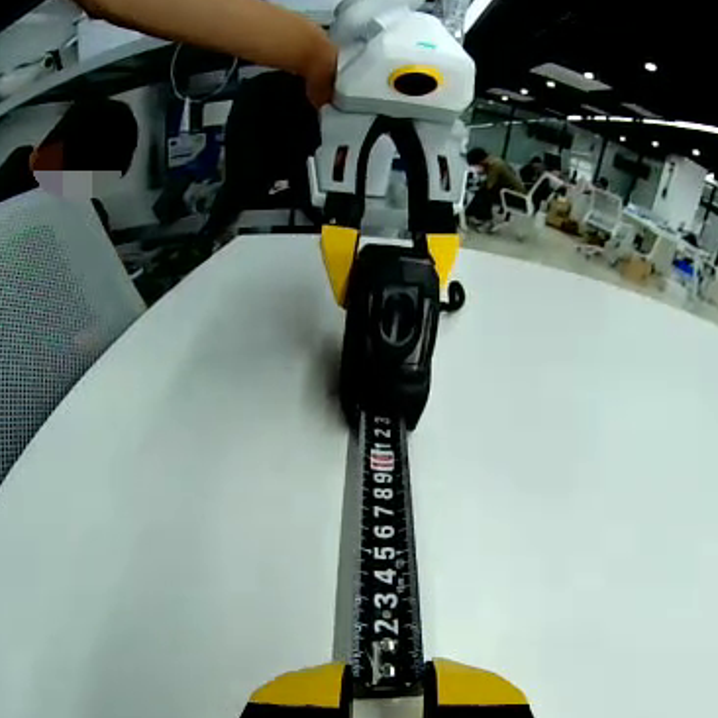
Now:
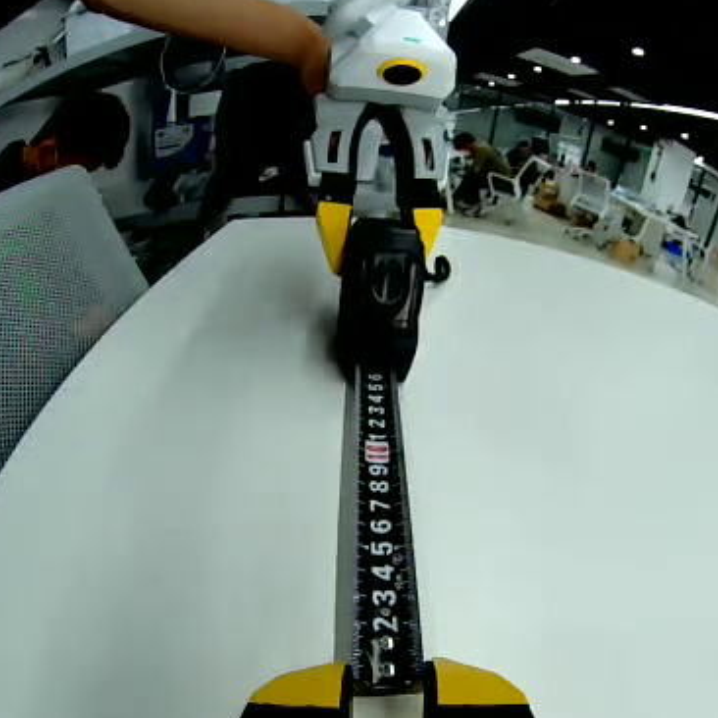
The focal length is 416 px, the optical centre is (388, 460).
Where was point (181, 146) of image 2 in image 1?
[193, 155]
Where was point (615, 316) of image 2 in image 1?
[630, 343]
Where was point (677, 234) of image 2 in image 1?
[688, 252]
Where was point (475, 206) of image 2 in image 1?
[487, 223]
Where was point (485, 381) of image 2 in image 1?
[497, 419]
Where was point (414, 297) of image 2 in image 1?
[427, 336]
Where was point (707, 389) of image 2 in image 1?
out of view
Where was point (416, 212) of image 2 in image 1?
[430, 238]
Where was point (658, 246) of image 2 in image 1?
[669, 264]
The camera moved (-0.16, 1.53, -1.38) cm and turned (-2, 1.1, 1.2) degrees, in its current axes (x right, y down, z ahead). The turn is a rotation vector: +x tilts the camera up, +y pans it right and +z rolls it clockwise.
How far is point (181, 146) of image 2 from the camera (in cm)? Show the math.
In image 1: (193, 155)
Lens distortion: too large to triangulate
Estimated depth: about 160.9 cm
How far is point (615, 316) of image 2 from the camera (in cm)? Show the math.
In image 1: (630, 343)
Lens distortion: too large to triangulate
Estimated depth: about 38.5 cm
